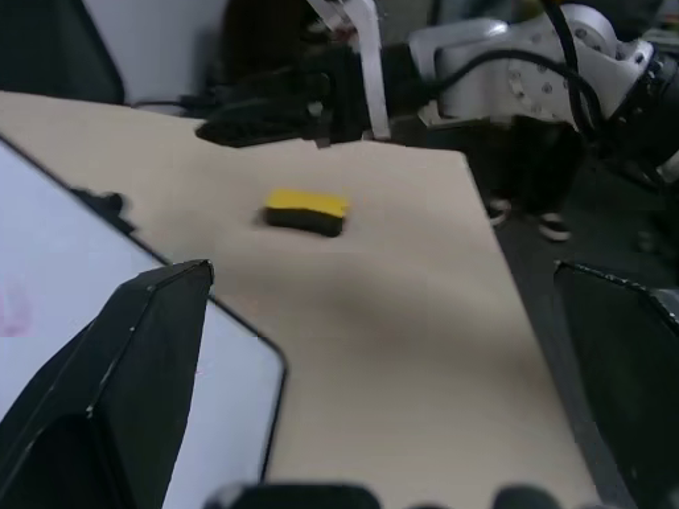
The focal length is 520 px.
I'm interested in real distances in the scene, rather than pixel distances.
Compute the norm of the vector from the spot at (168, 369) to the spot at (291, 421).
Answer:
0.191 m
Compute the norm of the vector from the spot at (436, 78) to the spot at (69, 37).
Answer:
0.873 m
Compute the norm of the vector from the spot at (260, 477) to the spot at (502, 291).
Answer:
0.236 m
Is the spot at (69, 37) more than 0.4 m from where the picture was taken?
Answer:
yes
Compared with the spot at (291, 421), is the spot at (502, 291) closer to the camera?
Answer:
no
